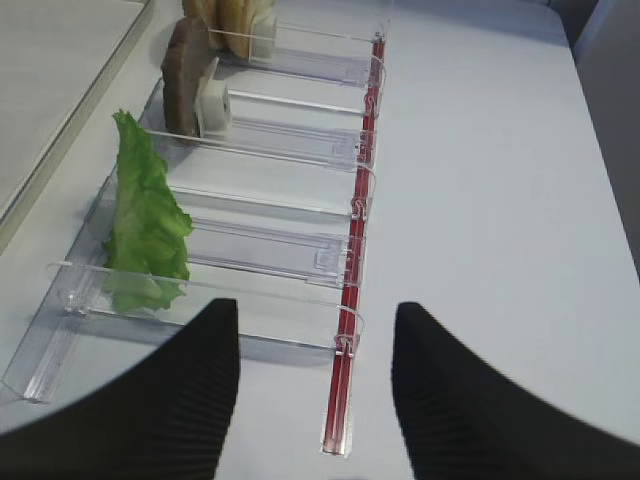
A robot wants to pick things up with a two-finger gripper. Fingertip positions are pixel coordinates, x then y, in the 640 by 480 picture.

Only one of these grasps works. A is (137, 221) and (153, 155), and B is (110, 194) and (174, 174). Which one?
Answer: B

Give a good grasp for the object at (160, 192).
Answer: [[109, 208], [185, 178]]

